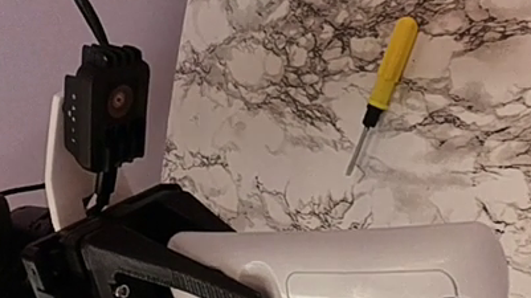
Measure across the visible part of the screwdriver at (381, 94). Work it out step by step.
Physical span ~ 14.5 cm
Edges: (351, 172), (411, 18)
Span in pixels = sqrt((411 - 351)**2 + (172 - 18)**2) = 165 px
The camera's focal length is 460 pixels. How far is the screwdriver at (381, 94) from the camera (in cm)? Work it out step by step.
Depth = focal length * physical span / span in pixels = 460 * 14.5 / 165 = 40.4 cm
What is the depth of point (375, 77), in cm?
41.3
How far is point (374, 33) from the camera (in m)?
0.42
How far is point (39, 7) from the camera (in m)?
0.61
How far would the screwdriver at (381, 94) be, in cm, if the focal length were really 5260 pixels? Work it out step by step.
Depth = focal length * physical span / span in pixels = 5260 * 14.5 / 165 = 462.2 cm
